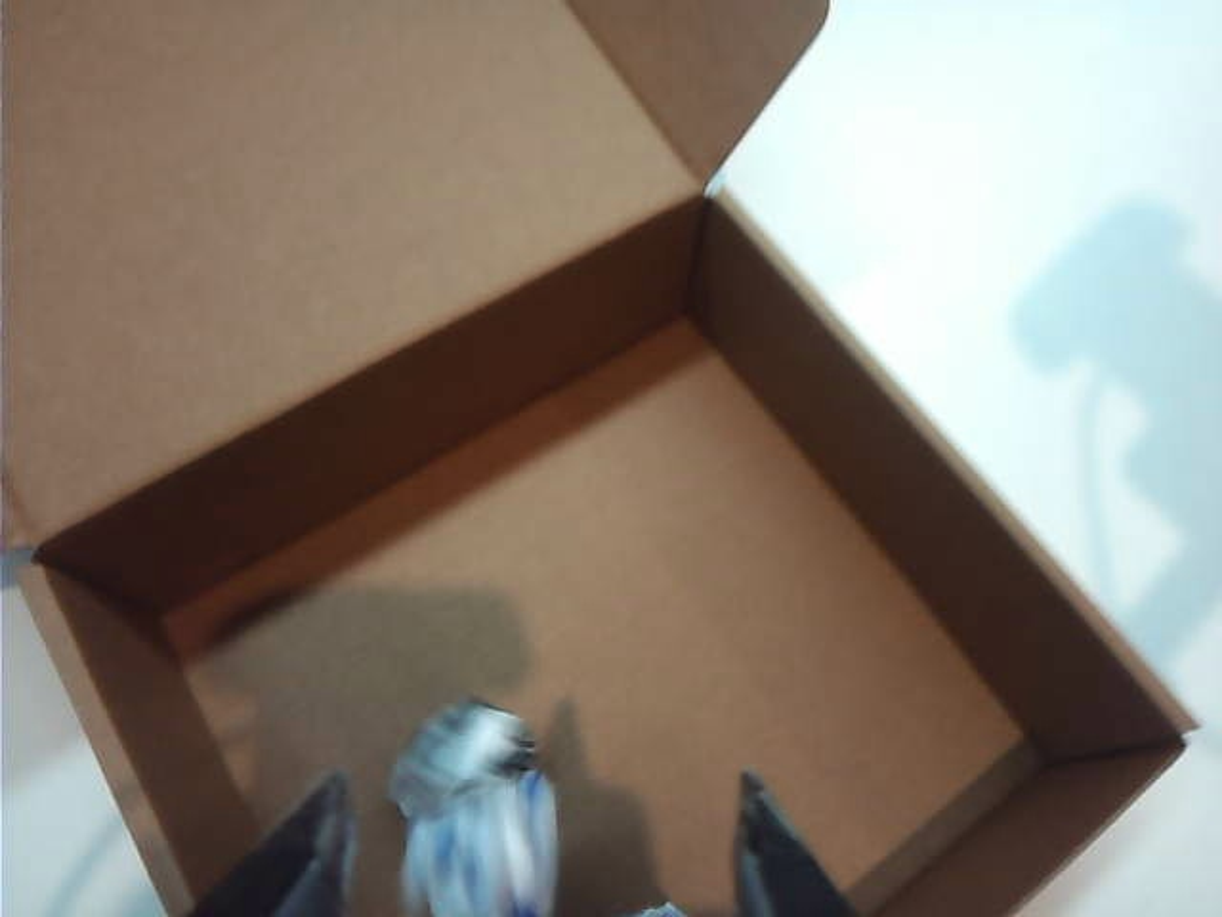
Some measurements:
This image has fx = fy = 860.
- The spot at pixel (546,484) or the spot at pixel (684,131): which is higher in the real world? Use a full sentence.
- Of the spot at pixel (546,484) and the spot at pixel (684,131), the spot at pixel (684,131) is higher.
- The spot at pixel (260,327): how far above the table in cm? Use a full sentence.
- Measured up from the table, the spot at pixel (260,327) is at 5.8 centimetres.
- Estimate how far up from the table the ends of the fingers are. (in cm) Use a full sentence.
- The tool tip's height over the table is 16.2 centimetres.
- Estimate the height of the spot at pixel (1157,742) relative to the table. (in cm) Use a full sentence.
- The spot at pixel (1157,742) is 5.3 centimetres above the table.
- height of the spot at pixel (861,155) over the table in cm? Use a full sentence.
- Relative to the table, the height of the spot at pixel (861,155) is 0.0 centimetres.
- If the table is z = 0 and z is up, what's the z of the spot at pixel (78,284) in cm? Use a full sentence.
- Relative to the table, the height of the spot at pixel (78,284) is 6.1 centimetres.
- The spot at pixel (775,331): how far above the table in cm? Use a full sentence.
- Relative to the table, the height of the spot at pixel (775,331) is 3.7 centimetres.
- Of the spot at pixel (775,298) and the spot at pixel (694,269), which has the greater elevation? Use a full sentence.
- The one that's higher is the spot at pixel (775,298).
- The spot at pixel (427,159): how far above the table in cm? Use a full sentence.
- Measured up from the table, the spot at pixel (427,159) is at 6.1 centimetres.
